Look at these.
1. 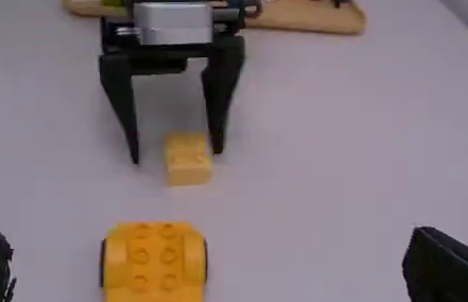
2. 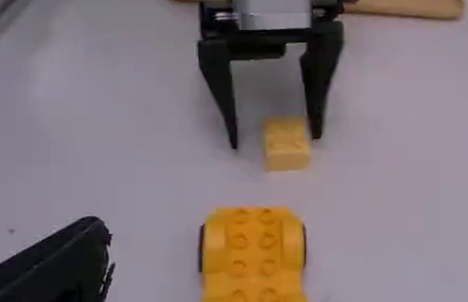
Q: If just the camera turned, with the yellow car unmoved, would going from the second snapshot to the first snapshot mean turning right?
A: yes
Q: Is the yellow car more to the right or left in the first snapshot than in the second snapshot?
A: left
